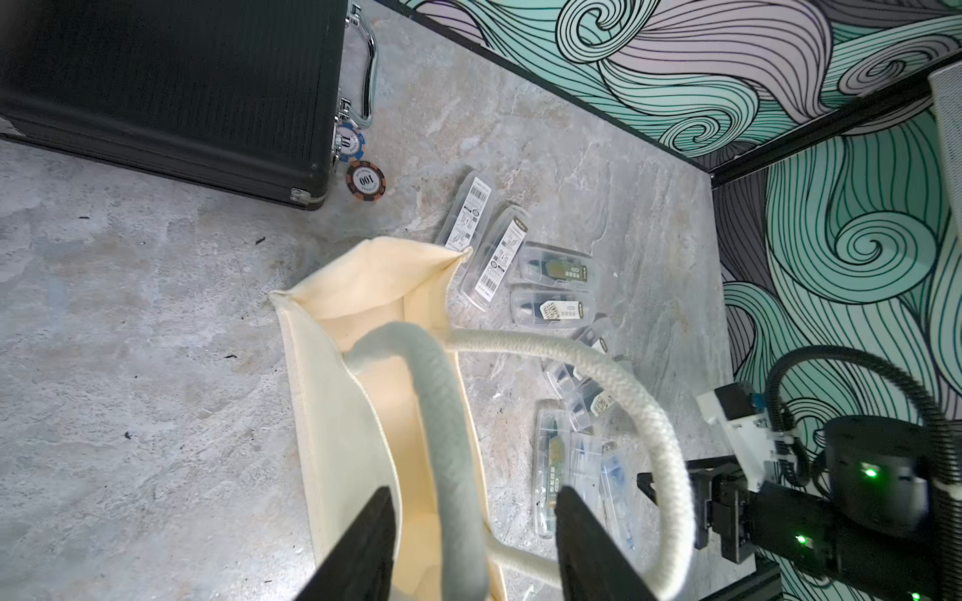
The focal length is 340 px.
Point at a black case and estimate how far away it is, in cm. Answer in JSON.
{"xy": [192, 90], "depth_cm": 24.7}
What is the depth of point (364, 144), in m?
0.364
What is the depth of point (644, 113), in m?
0.615
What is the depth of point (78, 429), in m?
0.229
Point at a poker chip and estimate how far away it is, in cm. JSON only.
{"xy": [366, 178], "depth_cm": 35.8}
